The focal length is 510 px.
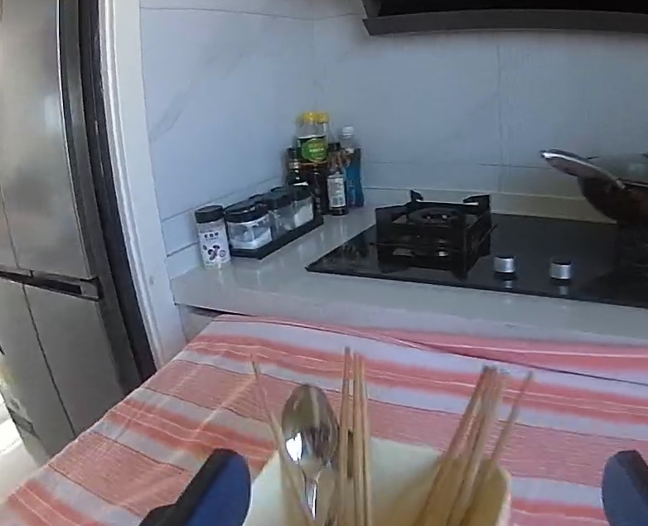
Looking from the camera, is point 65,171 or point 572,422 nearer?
point 572,422

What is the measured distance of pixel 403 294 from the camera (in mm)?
742

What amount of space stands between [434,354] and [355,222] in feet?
1.829

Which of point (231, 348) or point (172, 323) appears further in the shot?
point (172, 323)

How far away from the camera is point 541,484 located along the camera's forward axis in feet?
1.346

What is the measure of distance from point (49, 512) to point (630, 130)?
3.989 ft

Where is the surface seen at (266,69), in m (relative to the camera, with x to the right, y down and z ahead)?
(-0.146, -0.445, 1.116)

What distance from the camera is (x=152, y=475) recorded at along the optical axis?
500 mm

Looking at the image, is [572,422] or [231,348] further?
[231,348]

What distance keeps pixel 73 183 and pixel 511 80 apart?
0.952m

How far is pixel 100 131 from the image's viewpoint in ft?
2.636

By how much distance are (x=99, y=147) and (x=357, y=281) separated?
50.7 centimetres

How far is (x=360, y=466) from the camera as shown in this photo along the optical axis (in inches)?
12.81

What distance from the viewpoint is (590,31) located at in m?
0.913

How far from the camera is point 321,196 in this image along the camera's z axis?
1.209 meters

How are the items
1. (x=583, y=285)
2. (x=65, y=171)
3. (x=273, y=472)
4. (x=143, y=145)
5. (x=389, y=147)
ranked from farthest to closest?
(x=389, y=147) → (x=65, y=171) → (x=143, y=145) → (x=583, y=285) → (x=273, y=472)

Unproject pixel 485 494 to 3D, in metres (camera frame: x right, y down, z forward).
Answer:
(0.100, 0.148, 0.290)

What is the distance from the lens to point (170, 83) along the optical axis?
875mm

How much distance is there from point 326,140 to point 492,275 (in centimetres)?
59.4

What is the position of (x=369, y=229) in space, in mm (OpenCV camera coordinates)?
(95, -69, 1058)

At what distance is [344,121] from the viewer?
128.3cm

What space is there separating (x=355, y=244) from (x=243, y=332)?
0.300m

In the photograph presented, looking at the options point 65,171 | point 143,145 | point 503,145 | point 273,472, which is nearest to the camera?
point 273,472
